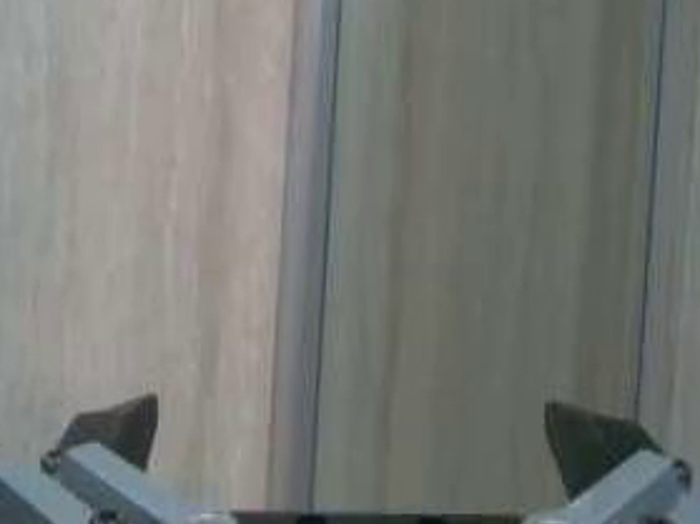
point (299, 38) camera distance: 83 centimetres
depth of point (129, 16): 71 centimetres
d(point (53, 184), point (11, 334)): 10 centimetres
